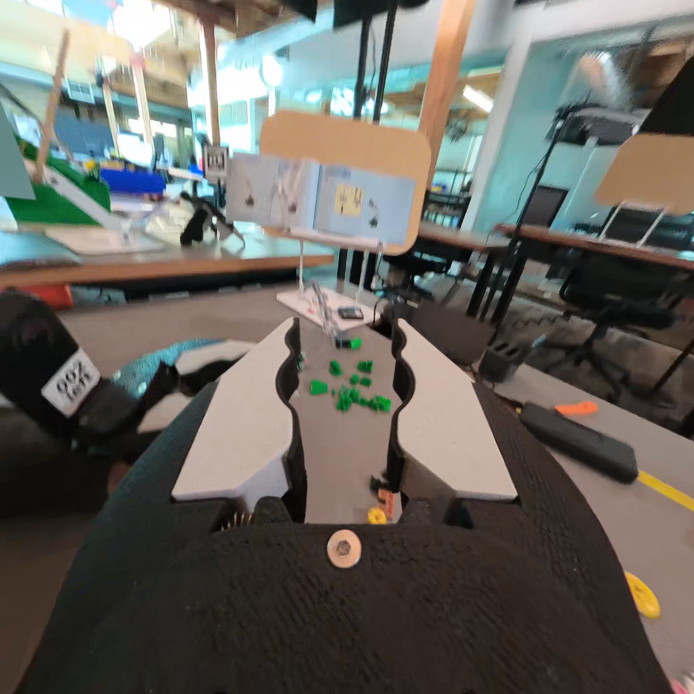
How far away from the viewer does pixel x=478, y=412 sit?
around 8.2 cm
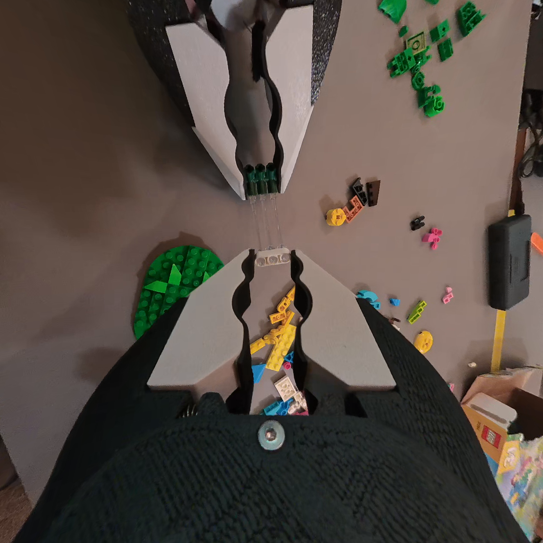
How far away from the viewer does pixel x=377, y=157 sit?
around 23.9 cm
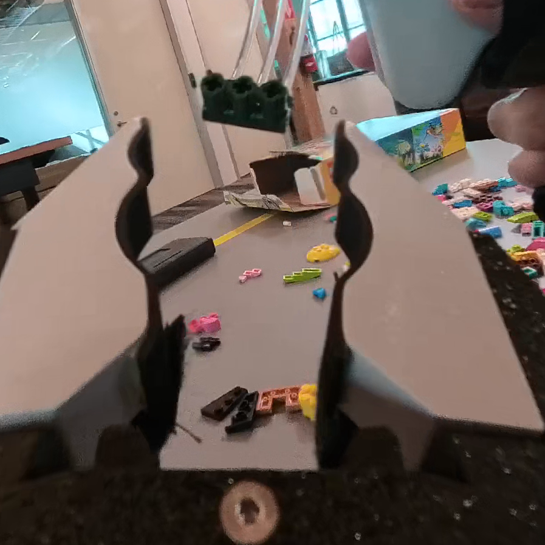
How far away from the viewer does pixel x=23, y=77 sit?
around 354.0 cm
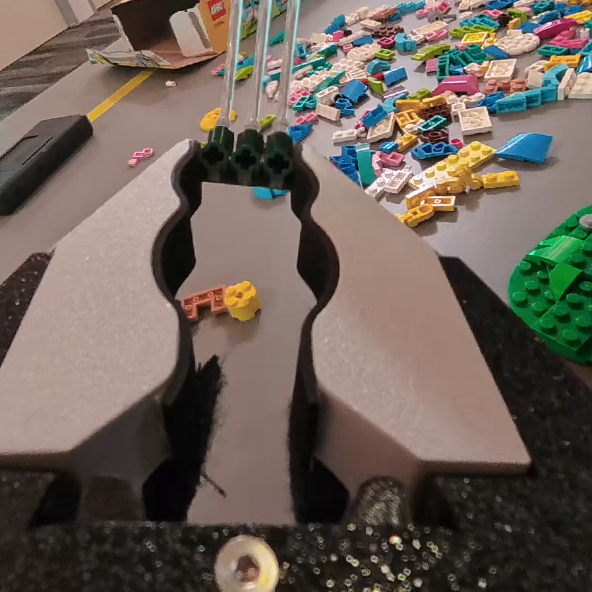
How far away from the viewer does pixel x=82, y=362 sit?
around 7.5 cm
